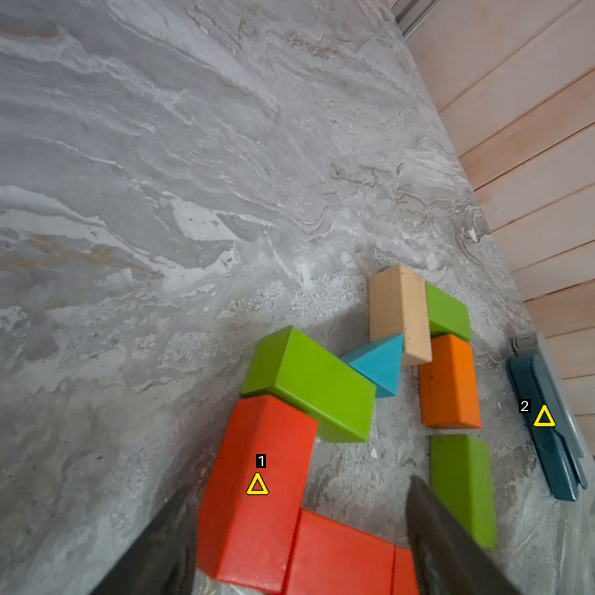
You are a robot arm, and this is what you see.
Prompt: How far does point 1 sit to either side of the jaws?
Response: left by 1.6 cm

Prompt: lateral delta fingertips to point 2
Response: right by 25.0 cm

